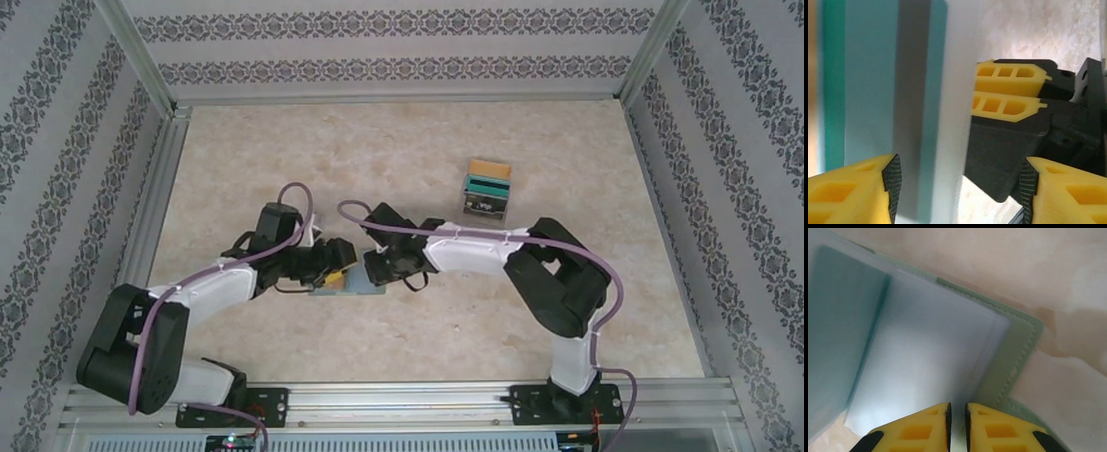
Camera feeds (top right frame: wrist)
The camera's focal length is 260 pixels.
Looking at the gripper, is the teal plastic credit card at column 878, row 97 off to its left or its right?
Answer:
Left
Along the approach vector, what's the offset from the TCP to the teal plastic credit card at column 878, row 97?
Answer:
18 millimetres
